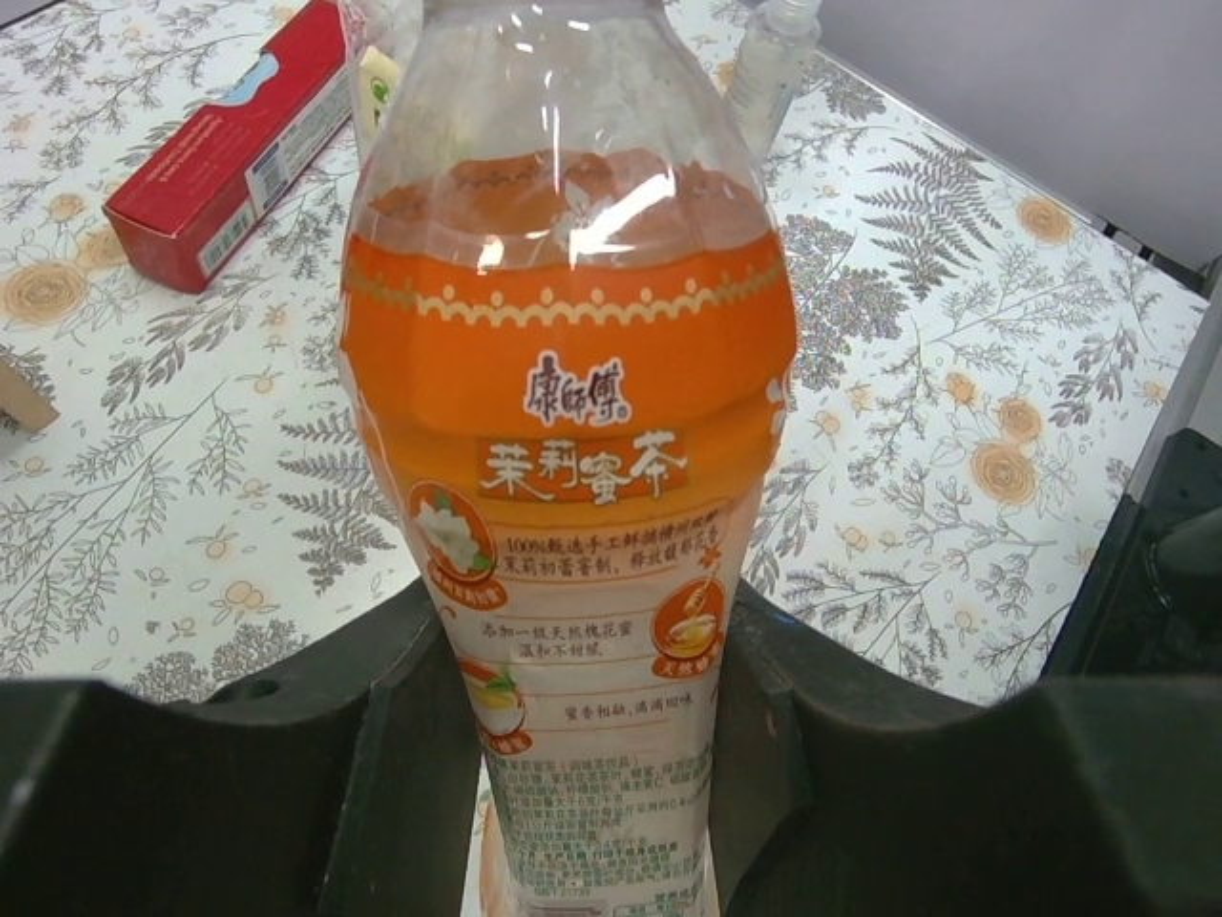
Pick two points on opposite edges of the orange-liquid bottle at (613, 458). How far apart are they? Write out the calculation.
Real size ~ 4.5 cm
Opposite edges: (371, 458), (770, 458)
Size in pixels = 770 - 371 = 399 px
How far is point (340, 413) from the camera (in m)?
0.381
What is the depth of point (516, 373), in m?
0.070
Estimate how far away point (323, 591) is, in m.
0.343
